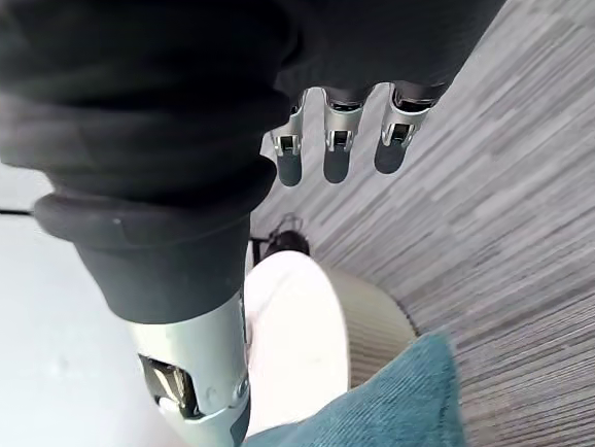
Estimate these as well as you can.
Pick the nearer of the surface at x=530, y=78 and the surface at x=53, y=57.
That's the surface at x=53, y=57.
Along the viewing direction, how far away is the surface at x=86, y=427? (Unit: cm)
It's 73.5 centimetres away.
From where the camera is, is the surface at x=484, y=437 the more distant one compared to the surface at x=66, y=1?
Yes
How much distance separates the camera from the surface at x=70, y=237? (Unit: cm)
Its depth is about 5.5 centimetres.
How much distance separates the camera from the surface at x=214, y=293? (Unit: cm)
The surface at x=214, y=293 sits about 7.1 centimetres away.
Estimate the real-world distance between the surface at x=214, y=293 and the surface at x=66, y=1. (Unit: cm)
5.5 centimetres
